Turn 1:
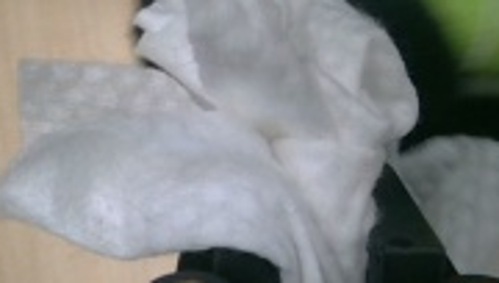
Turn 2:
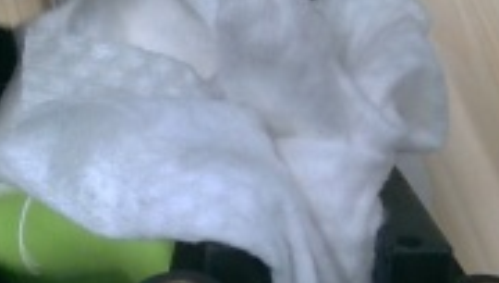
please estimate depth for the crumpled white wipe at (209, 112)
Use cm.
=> Around 8.6 centimetres
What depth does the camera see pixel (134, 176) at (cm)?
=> Around 8.3 centimetres
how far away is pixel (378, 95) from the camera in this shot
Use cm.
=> Around 8.7 centimetres
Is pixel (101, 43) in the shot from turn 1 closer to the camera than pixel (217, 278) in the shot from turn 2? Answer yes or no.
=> No
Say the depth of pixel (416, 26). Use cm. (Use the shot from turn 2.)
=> Around 9.2 centimetres
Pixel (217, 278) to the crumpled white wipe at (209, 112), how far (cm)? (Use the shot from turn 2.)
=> Around 2.3 centimetres
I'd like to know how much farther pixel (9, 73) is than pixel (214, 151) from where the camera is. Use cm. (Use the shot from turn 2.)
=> Around 6.7 centimetres
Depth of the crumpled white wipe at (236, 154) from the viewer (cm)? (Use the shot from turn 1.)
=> Around 8.5 centimetres
